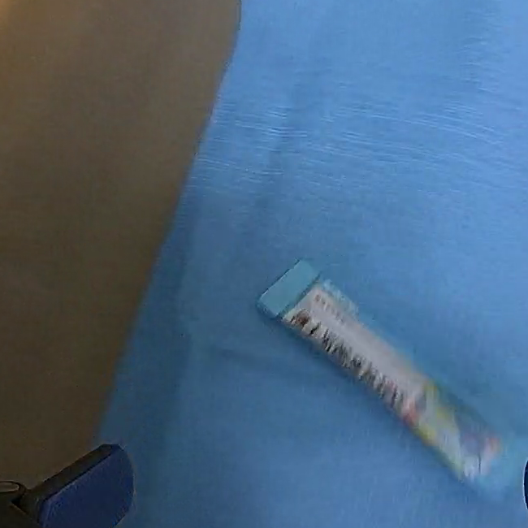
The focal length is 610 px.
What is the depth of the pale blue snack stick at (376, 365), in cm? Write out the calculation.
True size: about 10.3 cm
Endpoints: (276, 280), (494, 466)
Size in pixels = sqrt((494 - 276)^2 + (466 - 280)^2) = 287 px
Depth = focal length * true size / size in pixels = 610 * 10.3 / 287 = 21.9 cm
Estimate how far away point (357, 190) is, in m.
0.23
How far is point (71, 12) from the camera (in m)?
0.13
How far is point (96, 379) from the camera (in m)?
0.20
